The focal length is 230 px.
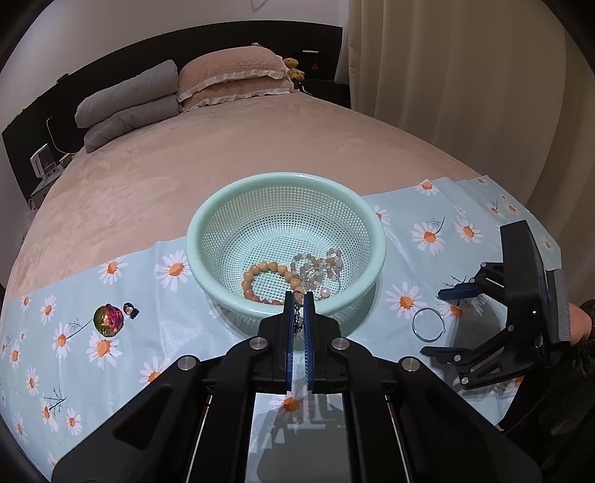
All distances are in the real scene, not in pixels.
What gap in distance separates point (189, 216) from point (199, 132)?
1.654ft

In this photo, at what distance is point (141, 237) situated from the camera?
31.8cm

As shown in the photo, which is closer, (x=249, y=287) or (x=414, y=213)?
(x=249, y=287)

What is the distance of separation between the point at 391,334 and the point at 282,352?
0.195m

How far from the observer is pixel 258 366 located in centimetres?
7.1

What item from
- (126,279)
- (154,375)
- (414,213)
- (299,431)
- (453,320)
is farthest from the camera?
(414,213)

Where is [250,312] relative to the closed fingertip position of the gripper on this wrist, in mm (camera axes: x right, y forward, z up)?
(-36, 36, -19)

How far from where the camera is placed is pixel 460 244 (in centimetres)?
31.7

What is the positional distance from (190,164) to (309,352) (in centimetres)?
54.2

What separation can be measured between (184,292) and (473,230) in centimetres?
48.4

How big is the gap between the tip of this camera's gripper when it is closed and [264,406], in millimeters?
128

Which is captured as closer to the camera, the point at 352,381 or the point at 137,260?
the point at 352,381

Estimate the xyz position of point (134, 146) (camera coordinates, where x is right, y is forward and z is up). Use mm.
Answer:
(-634, 667, 372)

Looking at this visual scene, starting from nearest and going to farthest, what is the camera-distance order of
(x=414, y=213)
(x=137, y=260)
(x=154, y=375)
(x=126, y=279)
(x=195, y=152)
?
(x=154, y=375)
(x=126, y=279)
(x=137, y=260)
(x=414, y=213)
(x=195, y=152)

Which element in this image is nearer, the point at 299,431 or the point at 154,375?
the point at 299,431

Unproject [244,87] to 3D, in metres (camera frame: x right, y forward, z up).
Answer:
(-0.306, 1.095, 0.905)

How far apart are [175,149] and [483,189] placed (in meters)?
0.904

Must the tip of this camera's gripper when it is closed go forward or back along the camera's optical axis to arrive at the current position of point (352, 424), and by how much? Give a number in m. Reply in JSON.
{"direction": "back", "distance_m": 0.083}

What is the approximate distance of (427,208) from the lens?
37.0cm

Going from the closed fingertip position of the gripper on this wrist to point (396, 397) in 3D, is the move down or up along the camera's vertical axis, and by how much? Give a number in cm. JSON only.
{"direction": "down", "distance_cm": 1.7}

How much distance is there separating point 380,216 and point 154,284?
34.7cm

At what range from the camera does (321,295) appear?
10.27 inches

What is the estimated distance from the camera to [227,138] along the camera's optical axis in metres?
0.615

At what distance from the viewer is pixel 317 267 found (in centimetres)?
28.7

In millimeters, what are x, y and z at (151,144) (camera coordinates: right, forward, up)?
(-519, 645, 348)

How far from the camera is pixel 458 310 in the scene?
0.773ft

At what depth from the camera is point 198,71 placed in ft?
3.090
